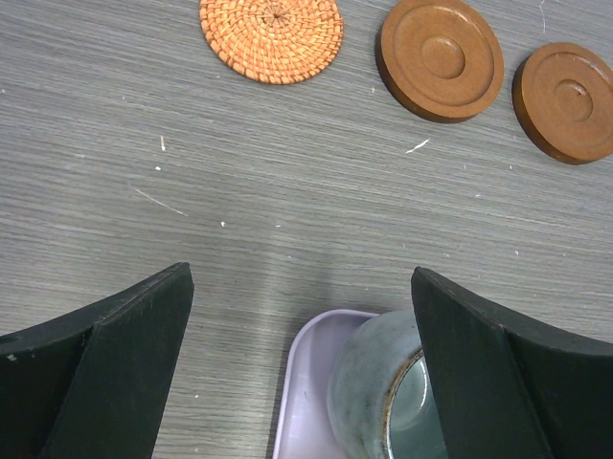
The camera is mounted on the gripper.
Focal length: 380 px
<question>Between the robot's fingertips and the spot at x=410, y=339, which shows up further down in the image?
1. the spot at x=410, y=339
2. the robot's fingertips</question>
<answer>1</answer>
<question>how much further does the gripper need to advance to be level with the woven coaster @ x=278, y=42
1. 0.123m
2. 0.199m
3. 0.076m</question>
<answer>2</answer>
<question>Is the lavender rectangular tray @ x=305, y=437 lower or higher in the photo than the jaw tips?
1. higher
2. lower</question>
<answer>2</answer>
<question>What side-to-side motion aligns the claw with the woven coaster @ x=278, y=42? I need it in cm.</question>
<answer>left: 2.0cm</answer>
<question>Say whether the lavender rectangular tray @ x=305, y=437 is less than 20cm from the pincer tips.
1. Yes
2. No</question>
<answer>1</answer>
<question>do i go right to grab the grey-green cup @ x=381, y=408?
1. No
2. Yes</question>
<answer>2</answer>
